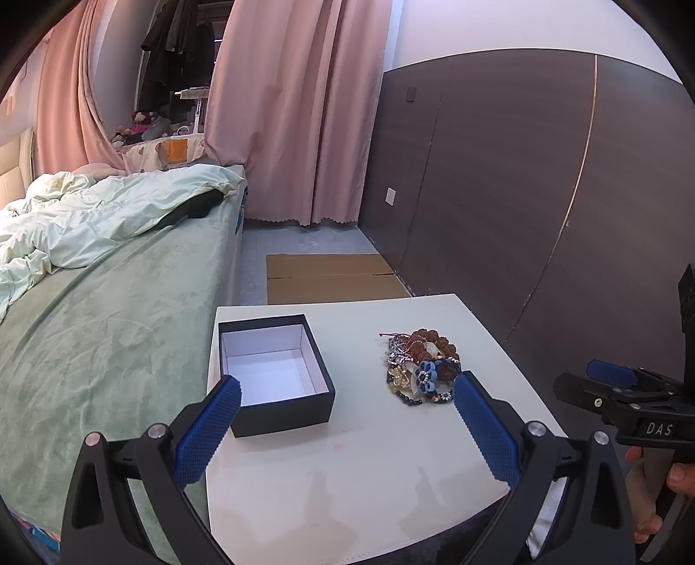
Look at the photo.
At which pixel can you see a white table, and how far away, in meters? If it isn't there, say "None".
column 369, row 470, 0.230 metres
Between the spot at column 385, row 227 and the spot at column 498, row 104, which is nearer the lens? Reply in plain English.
That's the spot at column 498, row 104.
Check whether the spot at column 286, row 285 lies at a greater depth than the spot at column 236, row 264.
yep
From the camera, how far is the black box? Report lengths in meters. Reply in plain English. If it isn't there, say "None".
Looks like 0.312 metres.
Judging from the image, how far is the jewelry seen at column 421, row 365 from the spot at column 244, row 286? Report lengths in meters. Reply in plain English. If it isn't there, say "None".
~1.068 metres
